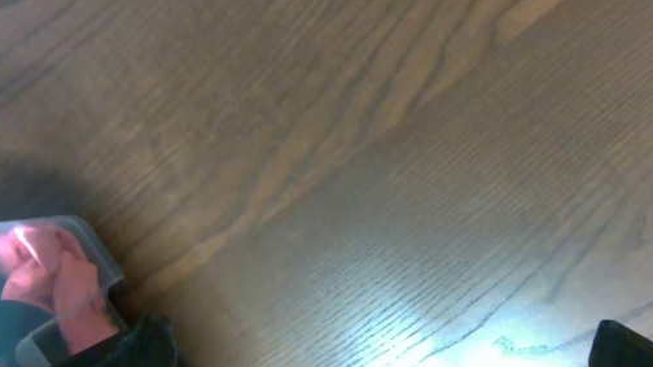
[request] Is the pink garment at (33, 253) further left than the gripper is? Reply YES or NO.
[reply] YES.
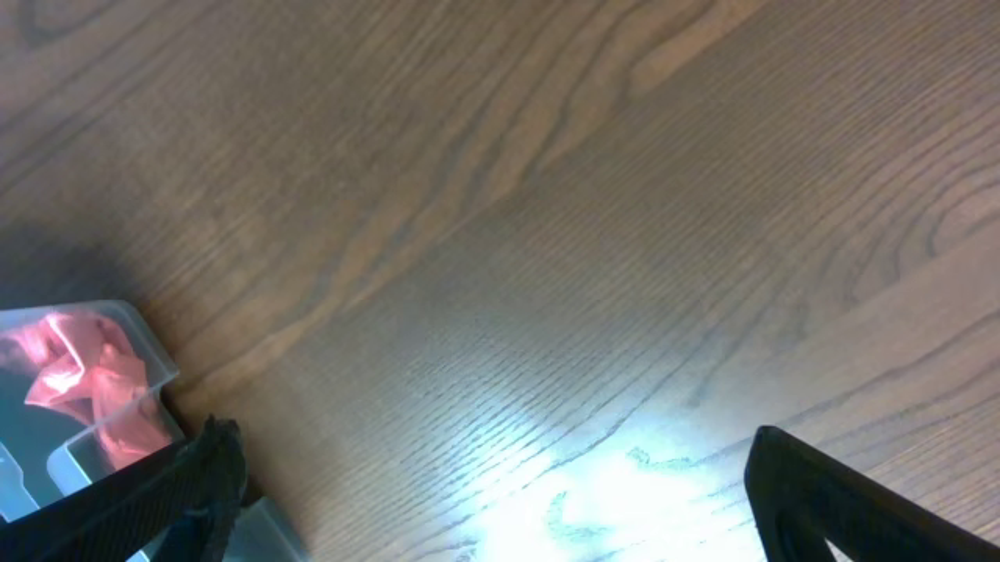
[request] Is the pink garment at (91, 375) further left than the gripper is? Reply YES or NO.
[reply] YES.
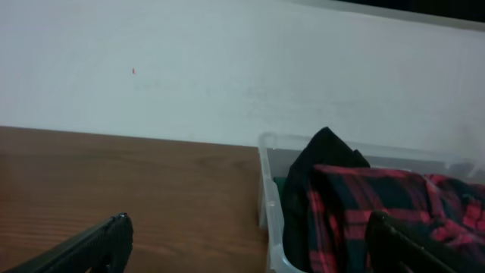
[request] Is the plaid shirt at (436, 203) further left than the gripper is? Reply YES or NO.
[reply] NO.
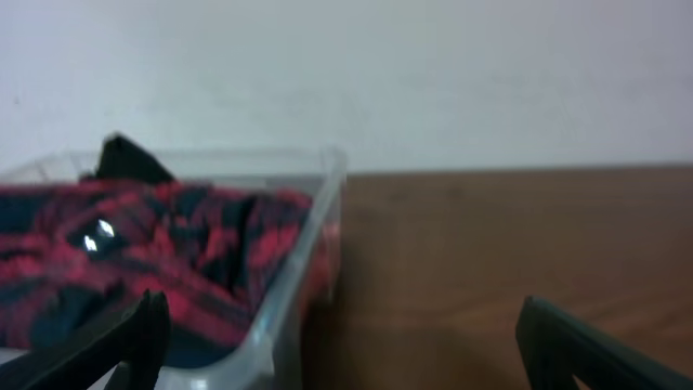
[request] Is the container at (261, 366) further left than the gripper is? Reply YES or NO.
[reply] YES.
